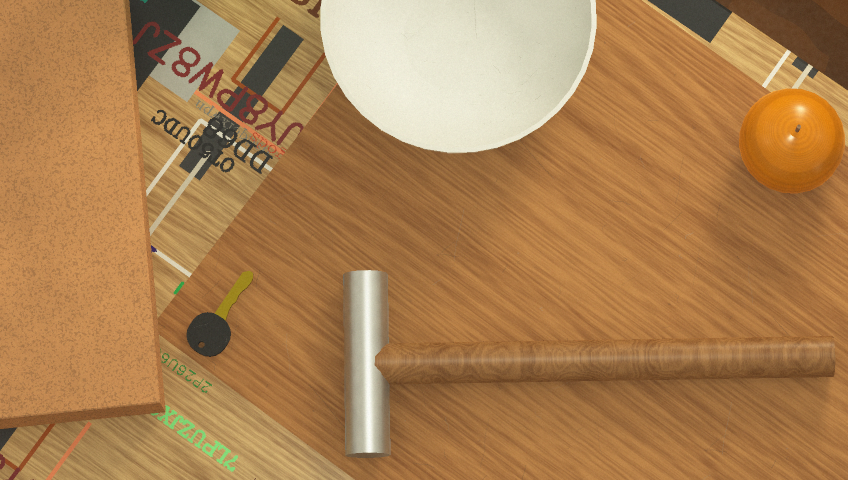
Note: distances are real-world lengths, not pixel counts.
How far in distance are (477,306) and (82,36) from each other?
0.949 ft

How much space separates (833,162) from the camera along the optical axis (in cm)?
197.4

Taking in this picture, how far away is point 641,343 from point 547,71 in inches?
6.99

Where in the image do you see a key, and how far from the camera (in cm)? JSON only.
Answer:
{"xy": [216, 322], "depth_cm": 199.8}

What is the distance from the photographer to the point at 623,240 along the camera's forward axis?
6.594ft

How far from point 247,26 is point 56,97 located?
132 mm

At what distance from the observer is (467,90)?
6.638 ft

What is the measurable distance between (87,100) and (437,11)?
224 millimetres

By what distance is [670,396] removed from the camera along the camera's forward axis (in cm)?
199.2

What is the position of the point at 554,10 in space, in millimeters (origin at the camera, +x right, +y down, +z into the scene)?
(80, -140, 2019)

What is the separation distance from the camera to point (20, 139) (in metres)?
1.978

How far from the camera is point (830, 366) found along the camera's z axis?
197.2 centimetres

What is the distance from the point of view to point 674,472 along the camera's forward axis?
78.10 inches

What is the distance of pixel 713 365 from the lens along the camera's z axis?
77.61 inches

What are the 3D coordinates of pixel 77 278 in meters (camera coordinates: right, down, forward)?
(-0.206, 0.023, 1.963)
